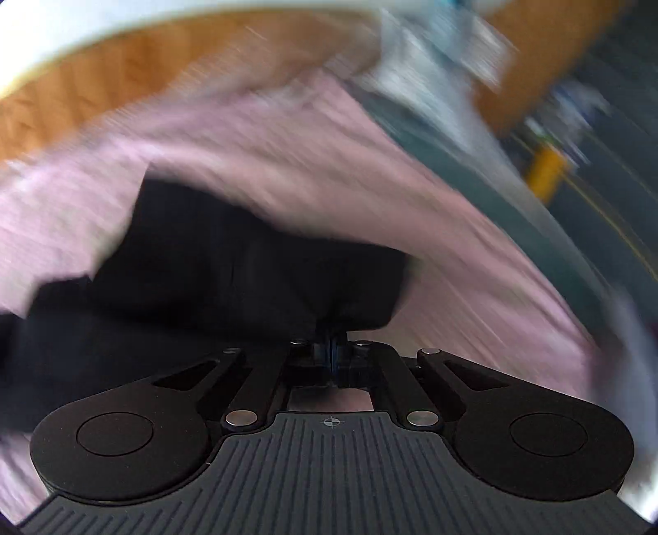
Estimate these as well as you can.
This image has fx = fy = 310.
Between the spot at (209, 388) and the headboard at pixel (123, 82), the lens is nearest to the spot at (209, 388).
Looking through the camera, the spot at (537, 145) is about 103.9 cm away.
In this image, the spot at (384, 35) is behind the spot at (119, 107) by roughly 13.0 cm.
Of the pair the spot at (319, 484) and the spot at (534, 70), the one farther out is the spot at (534, 70).
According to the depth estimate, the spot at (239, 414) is 5.9 cm from the camera.
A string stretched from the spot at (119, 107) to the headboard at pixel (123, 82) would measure 5.1 cm.
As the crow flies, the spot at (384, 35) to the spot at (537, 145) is 89.0 cm.
